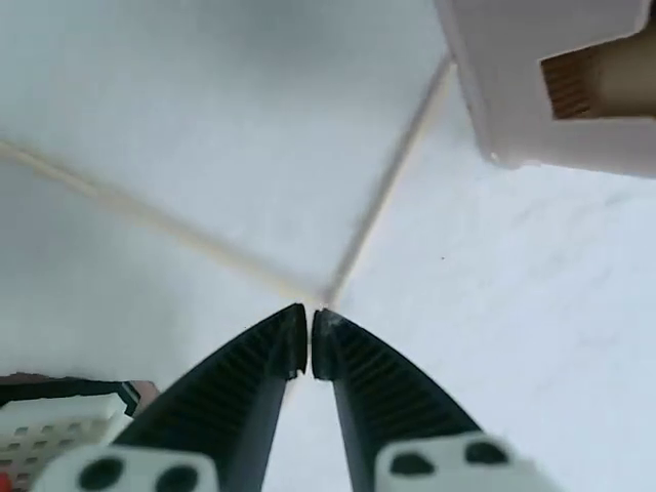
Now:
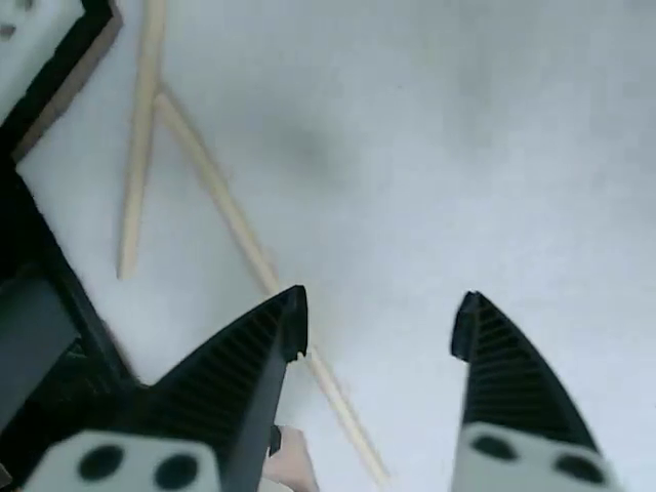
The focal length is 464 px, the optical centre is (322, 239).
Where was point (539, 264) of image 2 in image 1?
[275, 144]
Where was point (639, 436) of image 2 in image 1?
[435, 269]
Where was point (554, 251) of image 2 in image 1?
[280, 129]
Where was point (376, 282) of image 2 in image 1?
[152, 197]
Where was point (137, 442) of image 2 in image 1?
on the gripper
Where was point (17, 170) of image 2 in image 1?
out of view
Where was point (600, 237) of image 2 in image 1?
[309, 107]
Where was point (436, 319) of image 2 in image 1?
[216, 215]
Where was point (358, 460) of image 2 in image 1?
hidden
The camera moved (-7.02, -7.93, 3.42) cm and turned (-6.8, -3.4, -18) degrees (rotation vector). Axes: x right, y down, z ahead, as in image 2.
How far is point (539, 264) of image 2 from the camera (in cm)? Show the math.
Match in image 1: (275, 144)
Lens distortion: small
Corrected for the turn = (275, 144) rotated by (6.8, 3.4, 18) degrees = (343, 80)
Disparity in x = 343 - 539 = -196 px
Pixels from centre = 343 - 322 = 21 px
Depth = (focal length * move right - pixels from centre * move ahead) / disparity = (464 * (-7.02) - 21 * 3.42) / (-196) = (-3257.28 - 71.82) / (-196) = -3329.1 / (-196) = 17.0 cm
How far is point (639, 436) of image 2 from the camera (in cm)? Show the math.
Match in image 1: (435, 269)
Lens distortion: small
Corrected for the turn = (435, 269) rotated by (6.8, 3.4, 18) degrees = (457, 253)
Disparity in y = 253 - 436 = -183 px
Pixels from centre = 253 - 239 = 14 px
Depth = (focal length * move down - pixels from centre * move ahead) / disparity = (464 * (-7.93) - 14 * 3.42) / (-183) = (-3679.52 - 47.88) / (-183) = -3727.4 / (-183) = 20.4 cm
